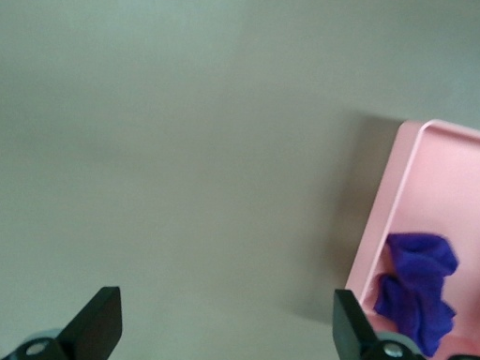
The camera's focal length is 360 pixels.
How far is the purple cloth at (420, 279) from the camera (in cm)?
50.1
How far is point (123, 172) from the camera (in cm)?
54.8
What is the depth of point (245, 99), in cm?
50.8
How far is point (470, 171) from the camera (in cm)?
50.6
